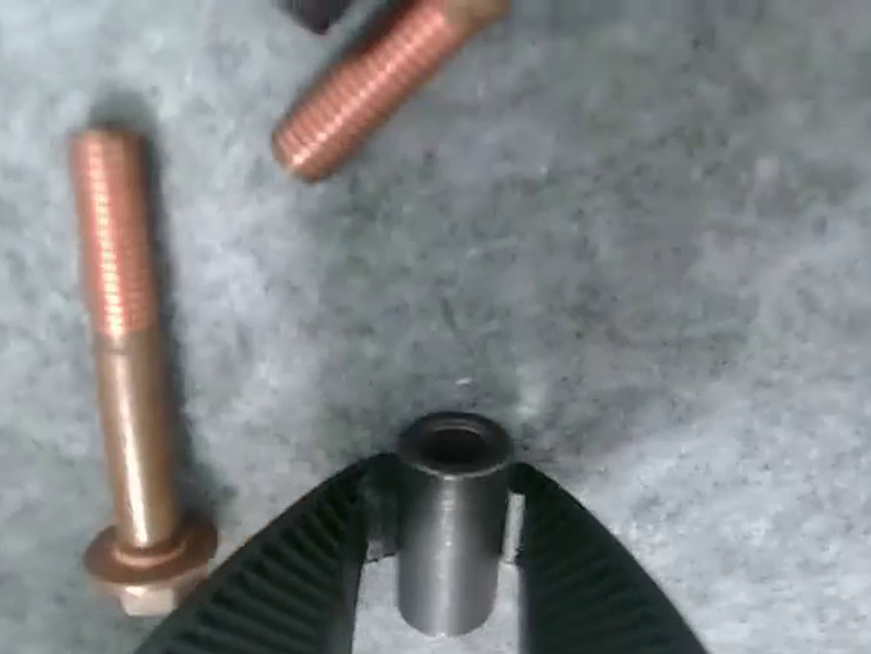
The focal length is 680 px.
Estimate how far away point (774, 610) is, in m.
0.138
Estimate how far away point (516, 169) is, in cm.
9.6
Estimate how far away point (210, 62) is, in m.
0.090
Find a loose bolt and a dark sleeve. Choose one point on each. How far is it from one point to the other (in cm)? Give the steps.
Loose bolt: pixel (126, 349), depth ≈ 9.7 cm
Dark sleeve: pixel (455, 554), depth ≈ 10.3 cm
Difference in the image plane ≈ 5.6 cm
Depth difference = 10.3 − 9.7 = 0.6 cm
Distance = √(difference in the image plane² + depth difference²) = √(5.6² + 0.6²) = 5.6 cm
